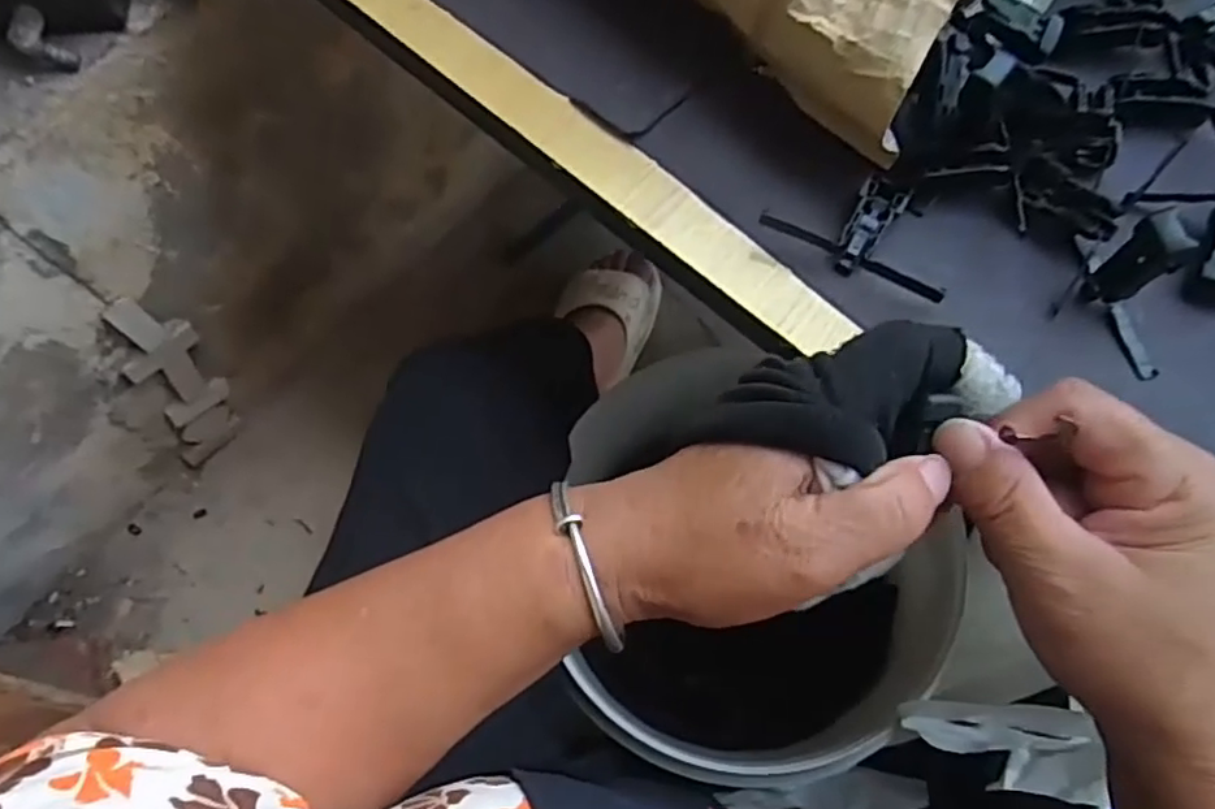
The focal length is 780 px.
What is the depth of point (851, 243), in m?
0.345
